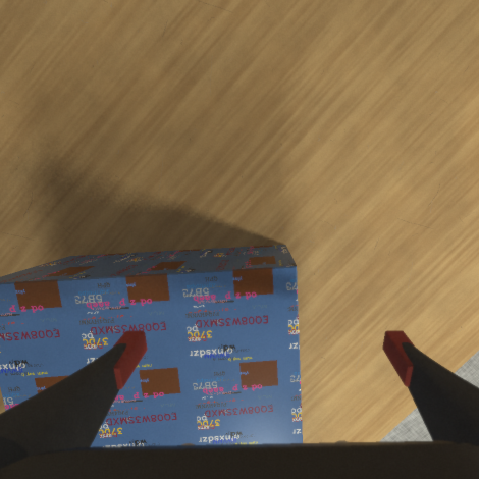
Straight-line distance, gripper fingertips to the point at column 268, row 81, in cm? 18.9
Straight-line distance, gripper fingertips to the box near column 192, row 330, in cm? 5.6
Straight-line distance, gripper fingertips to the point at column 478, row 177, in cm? 22.7
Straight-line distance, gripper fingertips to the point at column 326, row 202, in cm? 13.7
